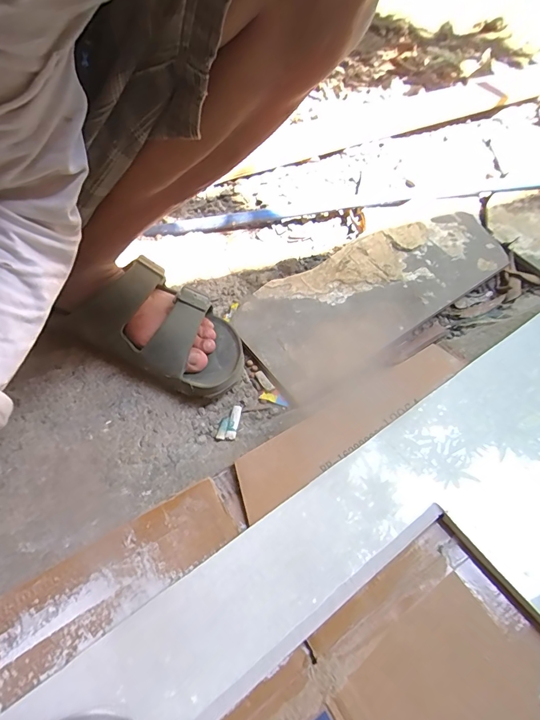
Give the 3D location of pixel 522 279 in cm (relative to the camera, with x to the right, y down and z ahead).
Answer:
(38.3, -12.2, 58.8)

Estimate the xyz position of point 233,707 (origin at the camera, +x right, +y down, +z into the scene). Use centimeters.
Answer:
(-2.6, 24.6, 27.5)

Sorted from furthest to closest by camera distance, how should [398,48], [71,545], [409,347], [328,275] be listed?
[398,48]
[328,275]
[409,347]
[71,545]

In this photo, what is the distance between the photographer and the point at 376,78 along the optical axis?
1065mm

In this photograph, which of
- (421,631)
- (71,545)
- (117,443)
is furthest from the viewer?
(117,443)

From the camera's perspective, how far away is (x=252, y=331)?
19.90 inches

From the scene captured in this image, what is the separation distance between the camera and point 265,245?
0.64 metres

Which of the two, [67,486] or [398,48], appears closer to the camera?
[67,486]

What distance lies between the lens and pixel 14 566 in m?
0.34

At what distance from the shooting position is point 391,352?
0.50 m

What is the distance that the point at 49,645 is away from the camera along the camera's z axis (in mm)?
295

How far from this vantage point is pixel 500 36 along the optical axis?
1.29m

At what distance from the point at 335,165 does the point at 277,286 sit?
0.42 m

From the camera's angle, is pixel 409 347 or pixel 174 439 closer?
pixel 174 439

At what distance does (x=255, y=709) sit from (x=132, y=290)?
1.290 feet

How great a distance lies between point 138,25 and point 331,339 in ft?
1.21

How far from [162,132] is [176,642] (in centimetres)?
36.0

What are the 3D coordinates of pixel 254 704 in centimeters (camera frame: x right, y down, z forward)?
(-1.1, 24.7, 27.8)

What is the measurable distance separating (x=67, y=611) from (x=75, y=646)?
0.084 ft

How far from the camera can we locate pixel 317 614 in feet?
0.99

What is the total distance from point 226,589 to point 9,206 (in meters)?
0.32

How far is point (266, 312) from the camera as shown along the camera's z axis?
1.719ft
